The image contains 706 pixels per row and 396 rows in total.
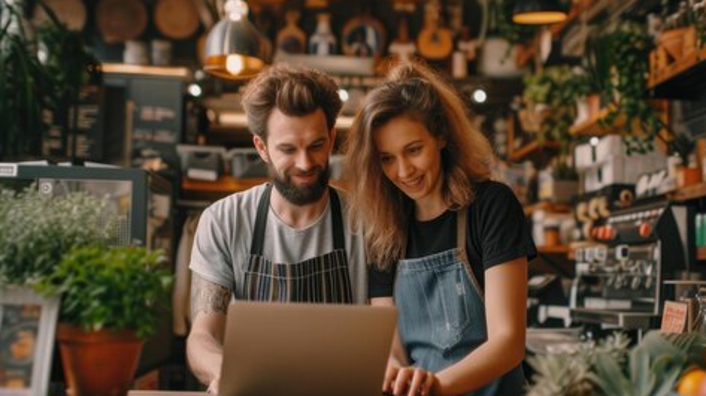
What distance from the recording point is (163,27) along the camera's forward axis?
9.46 m

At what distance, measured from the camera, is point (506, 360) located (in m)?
2.29

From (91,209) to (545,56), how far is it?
5739mm

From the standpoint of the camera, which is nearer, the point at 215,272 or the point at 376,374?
the point at 376,374

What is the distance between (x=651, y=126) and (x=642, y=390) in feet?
12.9

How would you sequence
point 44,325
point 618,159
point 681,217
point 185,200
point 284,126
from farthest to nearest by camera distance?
point 185,200 > point 618,159 > point 681,217 > point 284,126 > point 44,325

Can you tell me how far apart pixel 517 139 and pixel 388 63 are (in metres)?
5.68

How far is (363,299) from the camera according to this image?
2.67 metres

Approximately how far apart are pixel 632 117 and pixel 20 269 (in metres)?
4.11

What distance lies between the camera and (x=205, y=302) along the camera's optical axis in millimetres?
2602

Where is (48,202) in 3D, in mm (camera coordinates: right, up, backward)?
(-575, -9, -1856)

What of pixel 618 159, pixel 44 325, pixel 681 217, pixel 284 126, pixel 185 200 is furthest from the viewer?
pixel 185 200

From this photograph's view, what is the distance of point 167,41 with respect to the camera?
949cm

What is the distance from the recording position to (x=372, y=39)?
370 inches

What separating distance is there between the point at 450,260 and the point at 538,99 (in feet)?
14.1

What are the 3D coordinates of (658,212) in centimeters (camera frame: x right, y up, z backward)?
(146, -7, -456)

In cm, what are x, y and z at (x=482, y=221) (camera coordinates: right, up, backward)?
(34, -6, -250)

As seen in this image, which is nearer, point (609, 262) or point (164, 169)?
point (609, 262)

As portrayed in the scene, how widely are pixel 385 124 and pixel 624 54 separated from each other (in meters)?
3.12

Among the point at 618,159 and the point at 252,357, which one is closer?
the point at 252,357

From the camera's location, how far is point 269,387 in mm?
1848

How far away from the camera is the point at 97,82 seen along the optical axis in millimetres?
7461

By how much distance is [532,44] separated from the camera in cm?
796
